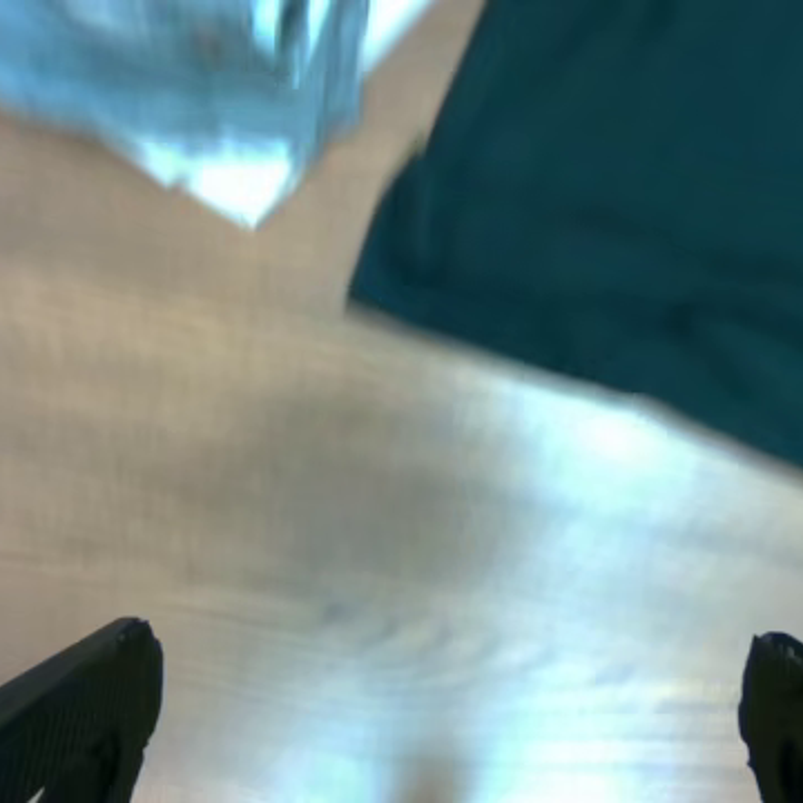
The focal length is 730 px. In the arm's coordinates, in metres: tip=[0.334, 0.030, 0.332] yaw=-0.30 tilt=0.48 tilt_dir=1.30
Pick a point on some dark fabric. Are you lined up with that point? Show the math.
Dark fabric: at (772, 210)
Spot straight below the gripper: (461, 474)
Offset right in the picture ≈ 0.184 m
Offset up in the picture ≈ 0.160 m
Picture right, in the arm's axes = (cos(yaw), sin(yaw)) = (cos(-0.30), sin(-0.30)) = (0.955, -0.296)
Picture up, in the arm's axes = (-sin(yaw), cos(yaw)) = (0.296, 0.955)
Move = offset right × picture right + offset up × picture up = 0.184 × (0.955, -0.296) + 0.160 × (0.296, 0.955) = (0.223, 0.098) m
New position = tip + move = (0.334, 0.030) + (0.223, 0.098) = (0.557, 0.128) m
Distance to move = √(0.223² + 0.098²) = 0.244 m
Lined up (within 0.02 m)? 0.244 ≥ 0.02, so no
